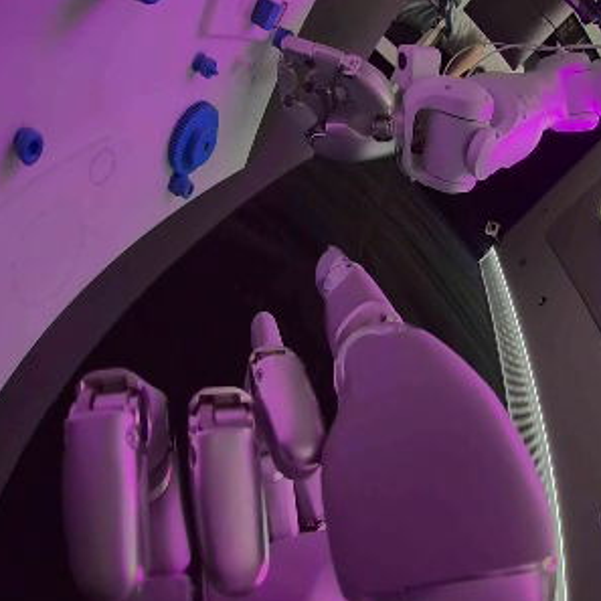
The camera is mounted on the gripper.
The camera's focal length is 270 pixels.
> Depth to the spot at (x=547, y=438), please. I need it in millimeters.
998
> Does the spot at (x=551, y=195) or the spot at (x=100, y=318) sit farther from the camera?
spot at (x=551, y=195)
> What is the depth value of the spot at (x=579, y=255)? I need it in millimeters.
1322
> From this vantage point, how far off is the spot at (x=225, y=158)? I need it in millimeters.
357
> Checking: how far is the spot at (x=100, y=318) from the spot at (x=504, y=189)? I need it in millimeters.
3110
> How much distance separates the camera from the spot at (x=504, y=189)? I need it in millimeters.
2211
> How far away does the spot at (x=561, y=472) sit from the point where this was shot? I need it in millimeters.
823
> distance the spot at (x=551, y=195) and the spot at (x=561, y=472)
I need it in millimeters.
2210
